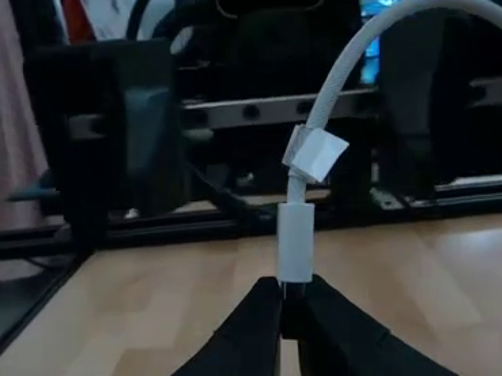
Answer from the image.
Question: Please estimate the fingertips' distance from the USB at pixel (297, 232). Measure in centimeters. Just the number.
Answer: 1.8

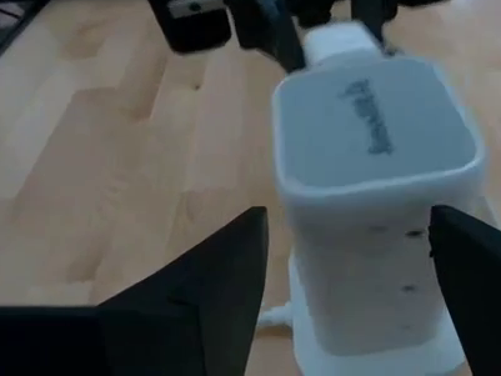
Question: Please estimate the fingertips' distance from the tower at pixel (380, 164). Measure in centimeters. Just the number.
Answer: 1.8

